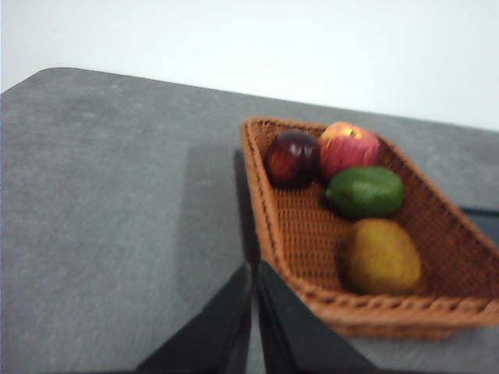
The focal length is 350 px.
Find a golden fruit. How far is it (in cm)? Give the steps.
Pixel: (381, 256)
Edges: (339, 255), (419, 258)
Apparent span = sqrt((419 - 339)^2 + (258 - 255)^2) = 80 px
Real span: about 6.0 cm
Depth = focal length * real span / apparent span = 350 * 6.0 / 80 = 26.2 cm
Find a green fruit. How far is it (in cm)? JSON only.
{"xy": [365, 192], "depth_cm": 34.8}
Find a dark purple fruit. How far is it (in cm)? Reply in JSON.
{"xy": [292, 158], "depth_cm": 37.5}
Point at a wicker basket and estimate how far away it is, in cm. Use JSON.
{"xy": [269, 226], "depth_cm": 25.2}
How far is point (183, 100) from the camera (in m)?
0.624
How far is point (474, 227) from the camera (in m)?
0.302
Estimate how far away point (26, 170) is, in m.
0.360
